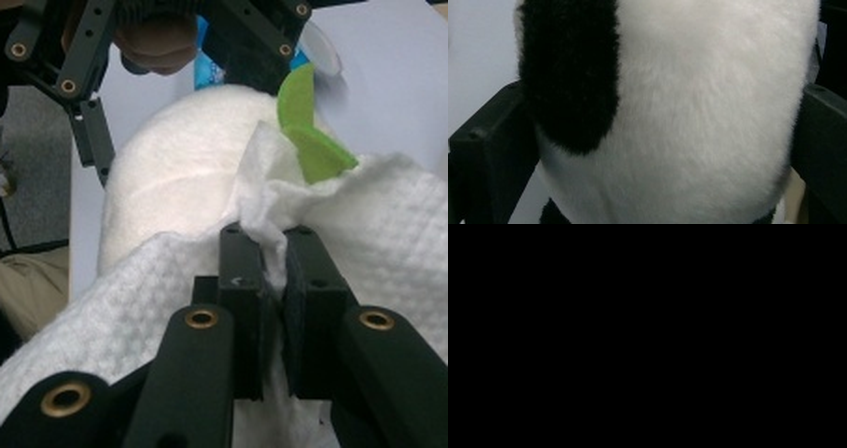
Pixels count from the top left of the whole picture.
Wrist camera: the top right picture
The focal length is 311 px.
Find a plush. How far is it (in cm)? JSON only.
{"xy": [687, 80], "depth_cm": 7.9}
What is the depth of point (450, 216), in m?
0.053
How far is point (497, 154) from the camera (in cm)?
7.2
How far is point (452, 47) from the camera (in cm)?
30.8
